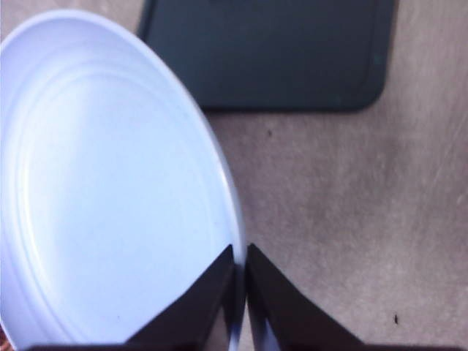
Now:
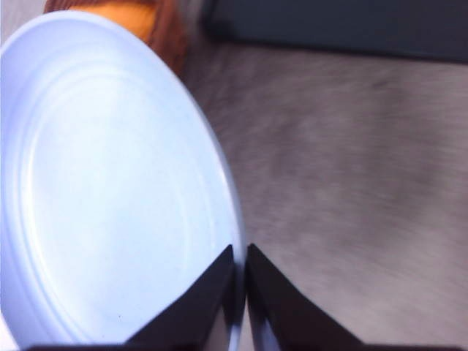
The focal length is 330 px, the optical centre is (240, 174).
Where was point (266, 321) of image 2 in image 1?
on the gripper
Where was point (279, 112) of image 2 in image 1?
hidden
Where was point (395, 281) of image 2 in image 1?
hidden
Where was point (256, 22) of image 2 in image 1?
hidden
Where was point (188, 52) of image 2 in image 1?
hidden
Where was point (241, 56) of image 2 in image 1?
hidden
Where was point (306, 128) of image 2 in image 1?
hidden
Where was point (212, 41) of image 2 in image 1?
hidden
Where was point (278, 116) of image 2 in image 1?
hidden
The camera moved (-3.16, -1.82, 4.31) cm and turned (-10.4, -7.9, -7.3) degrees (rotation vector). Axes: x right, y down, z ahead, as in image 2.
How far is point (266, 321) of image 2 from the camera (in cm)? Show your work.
In image 1: it moves with the camera, so can't triangulate
Depth ≈ 7.7 cm
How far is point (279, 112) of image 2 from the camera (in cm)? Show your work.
In image 1: hidden, so can't triangulate
Depth ≈ 26.7 cm
